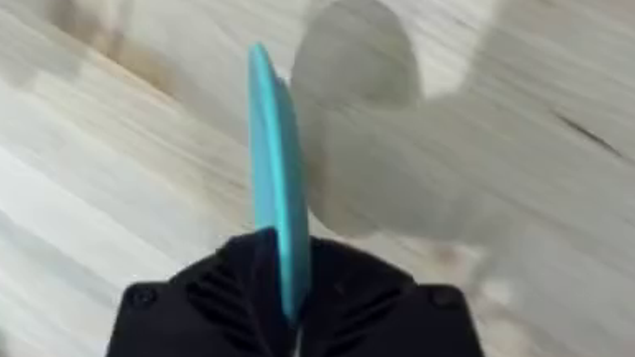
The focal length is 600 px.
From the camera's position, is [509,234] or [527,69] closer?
[527,69]

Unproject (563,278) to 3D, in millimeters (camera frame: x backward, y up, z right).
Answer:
(-285, -47, 115)

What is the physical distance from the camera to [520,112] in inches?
10.27

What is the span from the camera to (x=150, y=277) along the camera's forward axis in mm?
360

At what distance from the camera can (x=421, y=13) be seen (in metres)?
0.26

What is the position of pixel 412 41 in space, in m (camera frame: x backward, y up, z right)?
(-0.262, 0.058, 0.040)

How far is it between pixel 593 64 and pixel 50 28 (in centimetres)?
26.0

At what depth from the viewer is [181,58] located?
0.30 m

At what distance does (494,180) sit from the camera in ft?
0.91

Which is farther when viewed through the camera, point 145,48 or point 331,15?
point 145,48

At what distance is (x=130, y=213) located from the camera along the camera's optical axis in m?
0.34

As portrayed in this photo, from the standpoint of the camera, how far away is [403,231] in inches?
11.77

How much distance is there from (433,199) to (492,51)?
0.239ft

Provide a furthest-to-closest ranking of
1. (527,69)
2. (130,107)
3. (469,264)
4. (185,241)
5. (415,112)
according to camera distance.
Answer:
1. (185,241)
2. (130,107)
3. (469,264)
4. (415,112)
5. (527,69)

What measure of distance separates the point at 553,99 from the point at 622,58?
2.9 centimetres

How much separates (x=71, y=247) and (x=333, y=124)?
0.20 meters

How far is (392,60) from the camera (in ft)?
0.88

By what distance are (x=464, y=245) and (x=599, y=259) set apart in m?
0.06

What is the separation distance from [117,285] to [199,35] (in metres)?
0.17

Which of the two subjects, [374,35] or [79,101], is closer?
[374,35]

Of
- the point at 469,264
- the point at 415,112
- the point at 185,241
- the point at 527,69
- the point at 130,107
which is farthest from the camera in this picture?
the point at 185,241

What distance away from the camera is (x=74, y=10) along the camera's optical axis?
0.30 metres

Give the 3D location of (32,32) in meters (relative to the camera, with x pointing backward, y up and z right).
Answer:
(-0.317, 0.078, -0.152)
